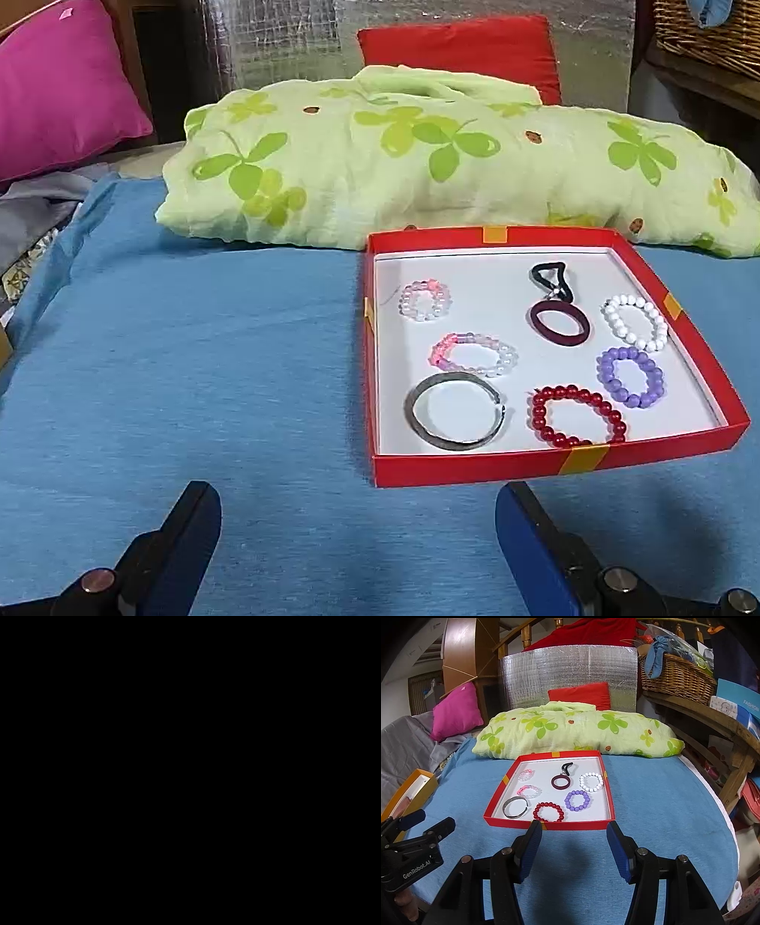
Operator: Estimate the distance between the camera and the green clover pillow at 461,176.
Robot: approx. 45.3 cm
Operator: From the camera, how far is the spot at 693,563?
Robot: approx. 19.4 cm
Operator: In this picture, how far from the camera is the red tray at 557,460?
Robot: approx. 24.2 cm
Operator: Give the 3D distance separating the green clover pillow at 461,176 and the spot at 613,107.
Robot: approx. 76.1 cm
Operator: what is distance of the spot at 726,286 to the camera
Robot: approx. 42.6 cm
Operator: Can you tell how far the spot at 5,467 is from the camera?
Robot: approx. 26.9 cm
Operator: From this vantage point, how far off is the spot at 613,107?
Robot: approx. 93.0 cm
